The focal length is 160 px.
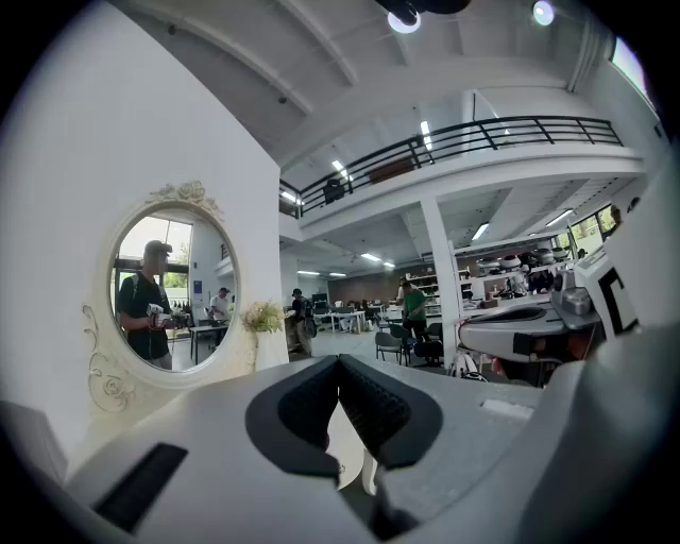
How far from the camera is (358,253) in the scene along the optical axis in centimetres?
481.7

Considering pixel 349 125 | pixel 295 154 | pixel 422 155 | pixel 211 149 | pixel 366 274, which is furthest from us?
pixel 366 274

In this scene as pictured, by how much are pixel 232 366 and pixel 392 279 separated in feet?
18.24

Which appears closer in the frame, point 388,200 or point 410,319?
point 388,200

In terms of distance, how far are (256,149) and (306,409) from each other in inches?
45.52

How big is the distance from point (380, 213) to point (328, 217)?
39.15 inches

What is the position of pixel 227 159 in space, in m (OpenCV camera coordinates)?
(-0.520, -0.527, 0.563)

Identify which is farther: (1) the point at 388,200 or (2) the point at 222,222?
(1) the point at 388,200

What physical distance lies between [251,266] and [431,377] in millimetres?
727

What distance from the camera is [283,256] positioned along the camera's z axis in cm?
438.6

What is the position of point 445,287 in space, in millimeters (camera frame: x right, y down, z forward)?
(1410, 193, 1908)

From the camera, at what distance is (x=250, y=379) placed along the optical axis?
0.215 feet

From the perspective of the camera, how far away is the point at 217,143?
507 mm

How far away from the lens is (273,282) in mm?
763

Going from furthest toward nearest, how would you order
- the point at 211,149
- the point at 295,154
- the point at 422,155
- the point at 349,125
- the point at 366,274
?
the point at 366,274 > the point at 295,154 > the point at 349,125 > the point at 422,155 > the point at 211,149

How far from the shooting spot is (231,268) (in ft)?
1.89

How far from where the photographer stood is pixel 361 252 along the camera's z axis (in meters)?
4.88

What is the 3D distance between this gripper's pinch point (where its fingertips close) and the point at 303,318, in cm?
382.0

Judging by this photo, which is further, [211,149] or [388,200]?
[388,200]

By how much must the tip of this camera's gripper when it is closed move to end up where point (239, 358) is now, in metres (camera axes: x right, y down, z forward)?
(-0.395, 0.278, 0.407)

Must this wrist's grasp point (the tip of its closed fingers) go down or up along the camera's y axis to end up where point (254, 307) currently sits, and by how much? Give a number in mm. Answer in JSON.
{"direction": "down", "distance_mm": 73}

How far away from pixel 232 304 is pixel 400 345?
2.69m

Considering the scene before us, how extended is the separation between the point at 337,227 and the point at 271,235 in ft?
7.05

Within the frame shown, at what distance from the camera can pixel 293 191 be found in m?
3.36

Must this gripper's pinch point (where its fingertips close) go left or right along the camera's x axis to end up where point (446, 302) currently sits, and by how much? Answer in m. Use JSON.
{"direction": "right", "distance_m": 1.419}

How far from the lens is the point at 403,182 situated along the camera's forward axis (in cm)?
216.9

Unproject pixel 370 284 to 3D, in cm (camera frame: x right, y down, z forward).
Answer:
(112.7, 41.9, 587.1)
